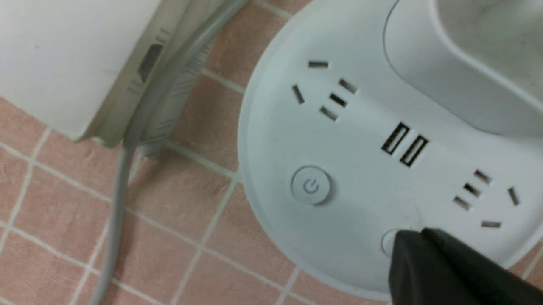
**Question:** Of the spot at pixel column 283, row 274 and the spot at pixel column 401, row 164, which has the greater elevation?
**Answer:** The spot at pixel column 401, row 164 is higher.

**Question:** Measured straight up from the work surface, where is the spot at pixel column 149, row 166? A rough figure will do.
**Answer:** It's 0 cm up.

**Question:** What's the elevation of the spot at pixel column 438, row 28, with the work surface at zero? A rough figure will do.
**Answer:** It's 9 cm up.

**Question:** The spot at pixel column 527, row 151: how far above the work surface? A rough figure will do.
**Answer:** It's 3 cm up.

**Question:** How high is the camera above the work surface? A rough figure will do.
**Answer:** It's 18 cm up.

